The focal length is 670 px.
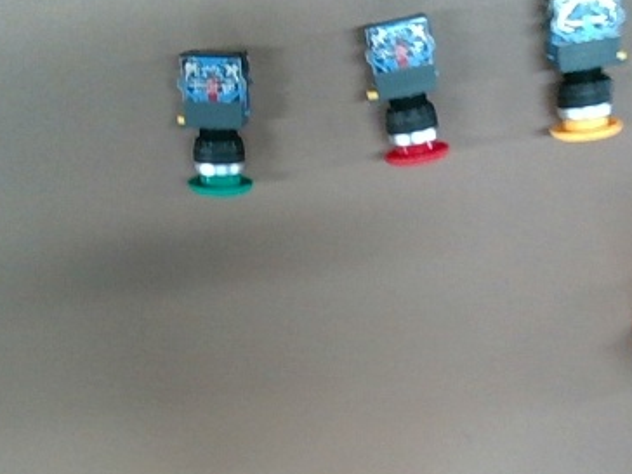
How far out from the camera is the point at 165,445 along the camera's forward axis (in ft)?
1.66

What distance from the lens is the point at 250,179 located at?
41.1 cm

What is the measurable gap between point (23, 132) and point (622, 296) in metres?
0.39

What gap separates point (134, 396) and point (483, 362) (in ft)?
0.83

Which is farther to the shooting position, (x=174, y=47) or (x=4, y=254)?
(x=4, y=254)

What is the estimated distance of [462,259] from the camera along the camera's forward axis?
1.414 ft

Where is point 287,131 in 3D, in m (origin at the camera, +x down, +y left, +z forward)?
(-0.062, 0.016, 0.409)

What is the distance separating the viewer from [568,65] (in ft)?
1.17

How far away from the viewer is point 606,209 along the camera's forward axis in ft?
1.35

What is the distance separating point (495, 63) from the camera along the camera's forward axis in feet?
1.26

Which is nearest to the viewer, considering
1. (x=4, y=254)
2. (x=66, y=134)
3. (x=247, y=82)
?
(x=247, y=82)

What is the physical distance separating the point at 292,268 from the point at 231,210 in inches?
2.11

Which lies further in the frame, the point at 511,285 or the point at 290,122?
the point at 511,285

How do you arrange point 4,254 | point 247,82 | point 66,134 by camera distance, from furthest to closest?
point 4,254
point 66,134
point 247,82

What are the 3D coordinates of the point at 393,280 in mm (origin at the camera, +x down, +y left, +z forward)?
(29, -51, 441)

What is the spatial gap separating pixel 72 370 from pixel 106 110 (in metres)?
0.19

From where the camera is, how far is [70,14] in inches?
15.48

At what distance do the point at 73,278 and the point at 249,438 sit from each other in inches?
6.68

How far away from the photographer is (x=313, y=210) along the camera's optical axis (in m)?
0.43

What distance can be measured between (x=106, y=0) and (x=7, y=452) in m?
0.34

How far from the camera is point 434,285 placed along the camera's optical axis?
44.0 cm

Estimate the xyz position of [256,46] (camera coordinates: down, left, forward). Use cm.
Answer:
(-10.6, 3.3, 39.2)

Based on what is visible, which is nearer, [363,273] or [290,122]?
[290,122]
